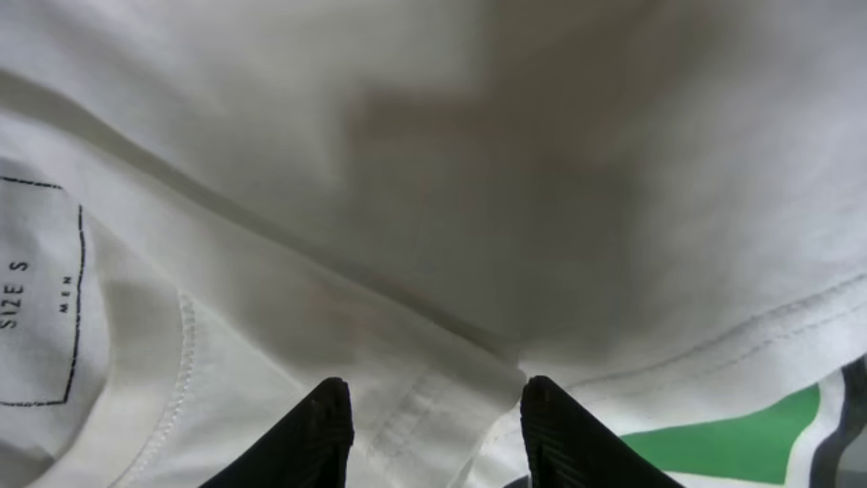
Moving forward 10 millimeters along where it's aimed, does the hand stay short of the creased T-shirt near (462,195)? yes
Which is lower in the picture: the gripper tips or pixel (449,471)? pixel (449,471)
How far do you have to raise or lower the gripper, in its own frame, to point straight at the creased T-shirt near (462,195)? up by 37 millimeters
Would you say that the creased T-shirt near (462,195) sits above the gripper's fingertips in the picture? yes
